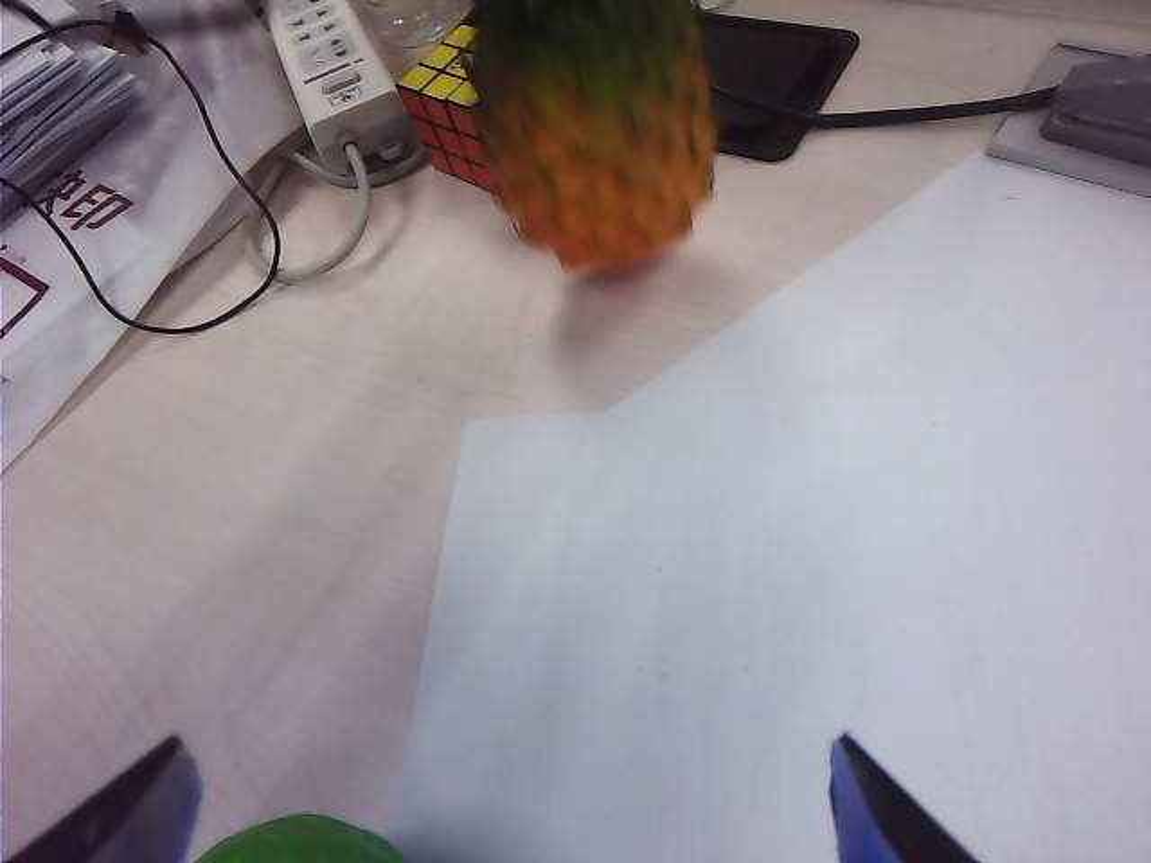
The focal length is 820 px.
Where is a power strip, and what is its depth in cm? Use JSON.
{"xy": [346, 94], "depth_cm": 46.7}
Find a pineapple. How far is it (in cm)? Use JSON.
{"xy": [597, 126], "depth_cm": 30.7}
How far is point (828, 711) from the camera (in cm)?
28.2
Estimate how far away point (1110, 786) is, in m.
0.253
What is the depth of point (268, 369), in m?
0.428
